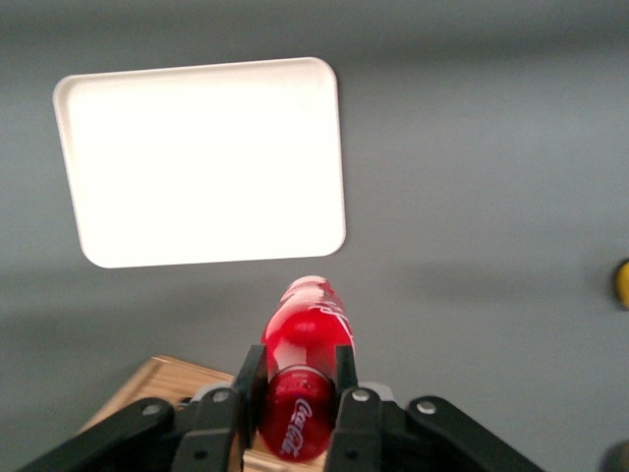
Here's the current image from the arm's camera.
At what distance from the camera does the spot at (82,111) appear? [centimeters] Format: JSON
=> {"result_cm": 51.1}
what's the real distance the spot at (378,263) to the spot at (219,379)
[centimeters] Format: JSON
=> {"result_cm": 29.7}
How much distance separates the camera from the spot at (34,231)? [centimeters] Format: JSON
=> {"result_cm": 54.6}
